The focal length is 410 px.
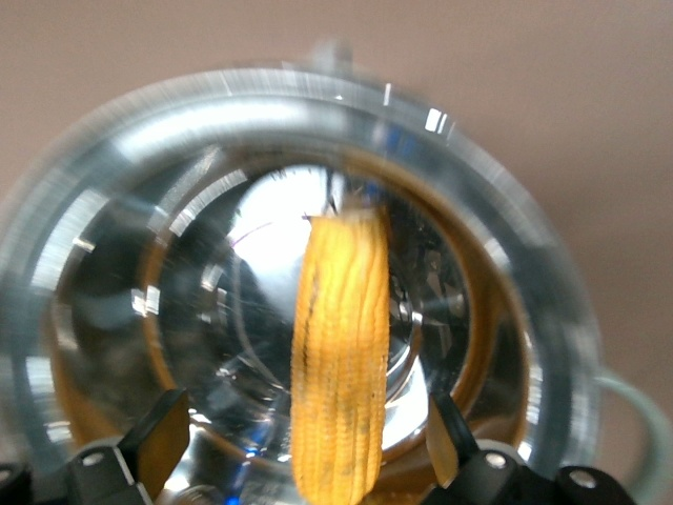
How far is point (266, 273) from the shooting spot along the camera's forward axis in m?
0.254

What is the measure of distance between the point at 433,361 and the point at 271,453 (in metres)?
0.116

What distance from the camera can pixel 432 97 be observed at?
0.251 metres

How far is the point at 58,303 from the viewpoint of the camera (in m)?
0.187

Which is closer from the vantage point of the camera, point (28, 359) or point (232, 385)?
point (28, 359)

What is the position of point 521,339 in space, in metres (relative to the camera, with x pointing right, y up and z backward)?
(0.070, -0.033, -0.156)

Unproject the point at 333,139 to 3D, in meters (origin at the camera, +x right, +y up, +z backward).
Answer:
(-0.002, 0.042, -0.150)

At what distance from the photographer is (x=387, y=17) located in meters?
0.245

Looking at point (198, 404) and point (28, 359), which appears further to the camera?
point (198, 404)

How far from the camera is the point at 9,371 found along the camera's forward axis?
0.174 m

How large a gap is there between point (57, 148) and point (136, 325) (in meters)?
0.145

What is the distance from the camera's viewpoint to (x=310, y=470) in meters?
0.188

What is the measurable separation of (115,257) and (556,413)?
0.215 metres

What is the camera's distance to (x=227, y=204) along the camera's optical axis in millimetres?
240

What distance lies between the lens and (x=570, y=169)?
250 mm

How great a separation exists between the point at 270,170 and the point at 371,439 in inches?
5.92

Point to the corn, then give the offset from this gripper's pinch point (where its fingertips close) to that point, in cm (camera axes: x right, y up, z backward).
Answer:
[343,358], offset (1.3, 1.4, -1.4)

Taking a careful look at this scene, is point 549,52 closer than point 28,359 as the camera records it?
No
